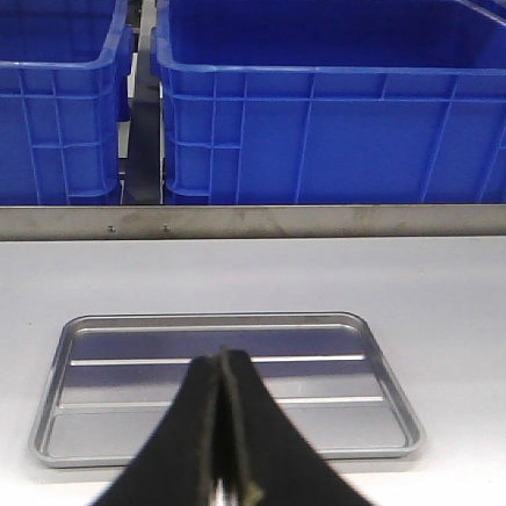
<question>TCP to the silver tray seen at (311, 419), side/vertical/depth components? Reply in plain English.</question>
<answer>About 2.4 in to the right, 6.5 in down and 8.1 in forward.</answer>
